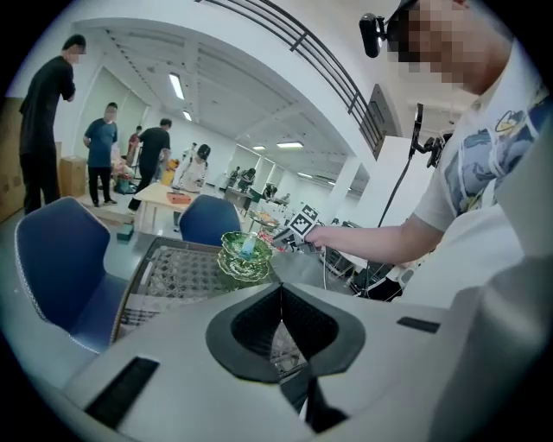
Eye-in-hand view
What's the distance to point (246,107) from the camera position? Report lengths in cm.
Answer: Looks like 260 cm.
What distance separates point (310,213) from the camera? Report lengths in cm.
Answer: I'd estimate 40 cm.
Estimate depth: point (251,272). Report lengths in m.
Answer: Roughly 0.56 m from the viewpoint.
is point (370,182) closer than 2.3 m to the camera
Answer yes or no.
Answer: No.
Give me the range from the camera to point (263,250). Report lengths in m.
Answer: Maybe 0.53 m.
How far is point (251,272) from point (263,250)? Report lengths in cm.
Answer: It's about 13 cm.
